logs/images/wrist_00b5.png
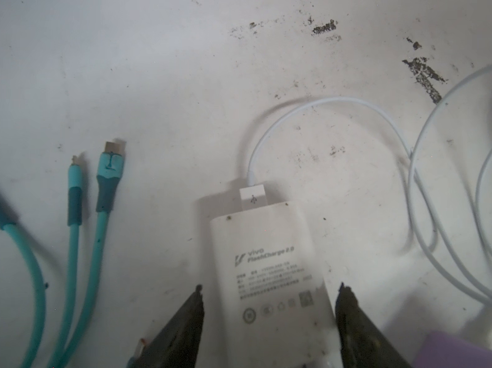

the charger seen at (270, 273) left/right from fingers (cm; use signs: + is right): 0.2
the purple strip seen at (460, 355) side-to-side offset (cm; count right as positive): 8.3
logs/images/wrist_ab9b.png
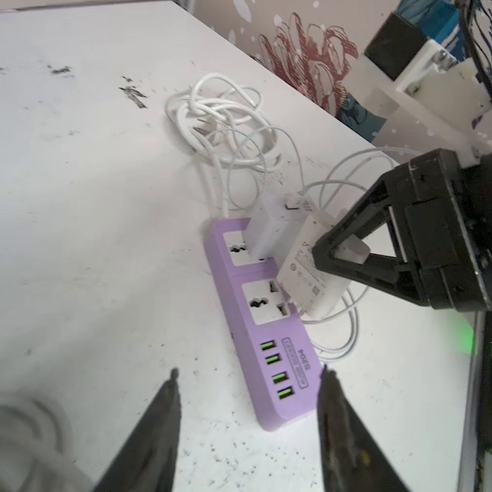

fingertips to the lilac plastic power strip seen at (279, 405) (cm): 15.1
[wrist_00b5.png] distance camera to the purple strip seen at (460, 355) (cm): 8.9
